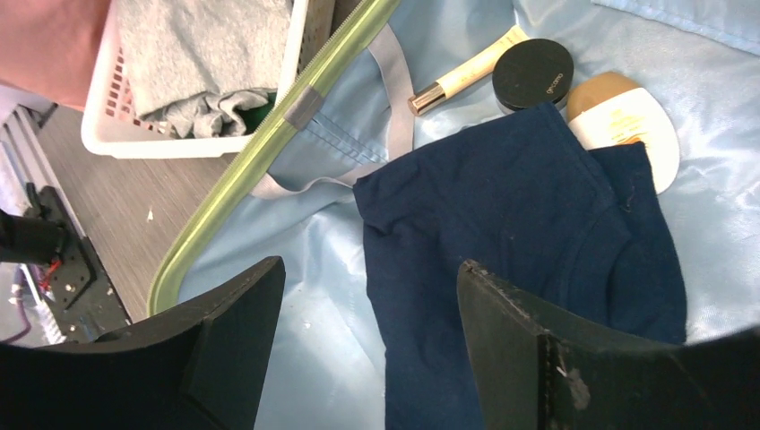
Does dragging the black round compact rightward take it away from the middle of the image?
yes

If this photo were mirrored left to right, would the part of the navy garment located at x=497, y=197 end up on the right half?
no

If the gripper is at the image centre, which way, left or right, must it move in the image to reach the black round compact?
right

